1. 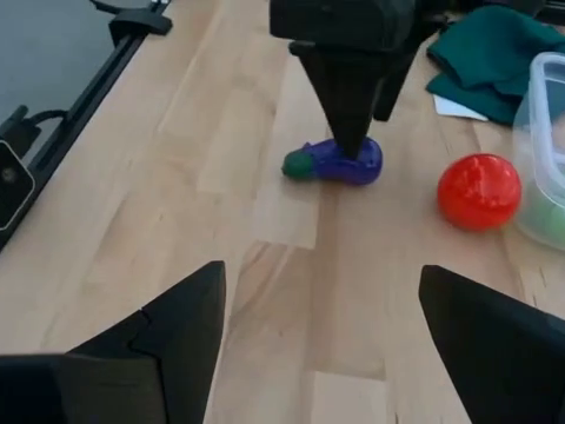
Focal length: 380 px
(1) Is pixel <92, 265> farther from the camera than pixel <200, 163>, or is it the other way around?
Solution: In terms of distance to the camera, between pixel <92, 265> and pixel <200, 163> the larger belongs to pixel <200, 163>.
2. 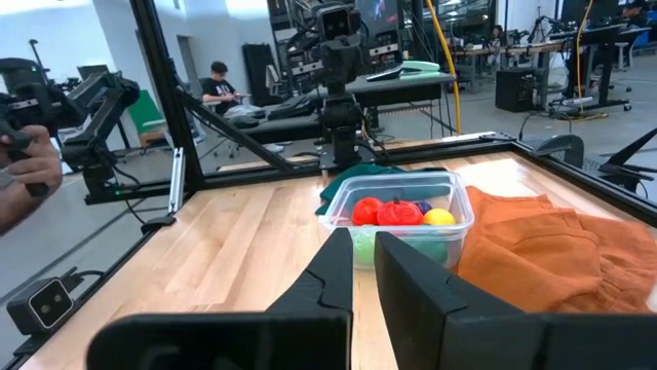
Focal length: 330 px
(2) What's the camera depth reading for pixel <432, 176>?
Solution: The depth of pixel <432, 176> is 19 inches.
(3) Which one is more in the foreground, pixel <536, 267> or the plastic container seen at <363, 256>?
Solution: Weighing pixel <536, 267> against the plastic container seen at <363, 256> for camera distance, the nearer is pixel <536, 267>.
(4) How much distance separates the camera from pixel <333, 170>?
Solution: Measured from the camera, pixel <333, 170> is 29 inches away.
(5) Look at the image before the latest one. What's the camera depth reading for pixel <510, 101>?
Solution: Pixel <510, 101> appears at a camera distance of 15 inches.
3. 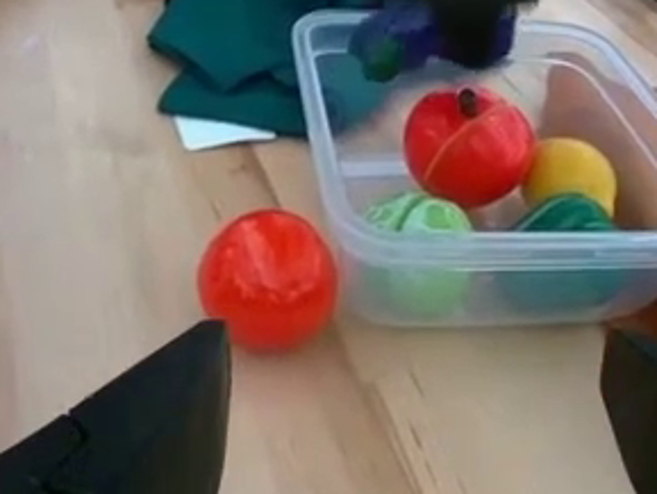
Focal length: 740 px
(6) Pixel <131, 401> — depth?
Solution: Pixel <131, 401> appears at a camera distance of 3 inches.
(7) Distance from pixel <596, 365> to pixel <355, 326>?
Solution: Pixel <355, 326> and pixel <596, 365> sit about 4 inches from each other.
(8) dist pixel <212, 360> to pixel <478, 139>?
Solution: In the real scene, pixel <212, 360> and pixel <478, 139> are separated by 10 inches, point to point.
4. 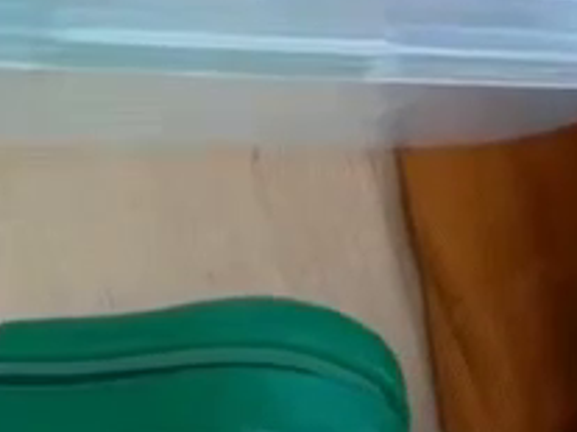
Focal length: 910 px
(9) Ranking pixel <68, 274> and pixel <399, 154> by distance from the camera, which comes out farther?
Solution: Comparing pixel <68, 274> with pixel <399, 154>, the object at greater depth is pixel <399, 154>.
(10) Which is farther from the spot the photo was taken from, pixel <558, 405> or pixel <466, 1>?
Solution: Comparing pixel <466, 1> and pixel <558, 405>, the more distant object is pixel <558, 405>.
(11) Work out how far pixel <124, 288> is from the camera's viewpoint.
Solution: Pixel <124, 288> appears at a camera distance of 5 inches.
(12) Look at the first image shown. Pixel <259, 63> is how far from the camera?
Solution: The estimated depth of pixel <259, 63> from the camera is 15 inches.
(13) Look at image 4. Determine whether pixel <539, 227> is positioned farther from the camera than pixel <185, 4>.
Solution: Yes.
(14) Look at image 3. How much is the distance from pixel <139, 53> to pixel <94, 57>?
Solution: Measured in 3D, the distance from pixel <139, 53> to pixel <94, 57> is 1 inch.
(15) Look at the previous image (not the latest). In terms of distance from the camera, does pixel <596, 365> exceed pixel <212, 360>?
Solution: Yes.
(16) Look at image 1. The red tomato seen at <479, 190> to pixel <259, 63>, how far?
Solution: distance from the red tomato seen at <479, 190> to pixel <259, 63> is roughly 10 inches
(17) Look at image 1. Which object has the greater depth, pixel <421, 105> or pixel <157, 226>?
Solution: Comparing pixel <157, 226> and pixel <421, 105>, the more distant object is pixel <421, 105>.
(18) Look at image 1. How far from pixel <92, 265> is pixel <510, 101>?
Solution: Pixel <510, 101> and pixel <92, 265> are 16 inches apart.
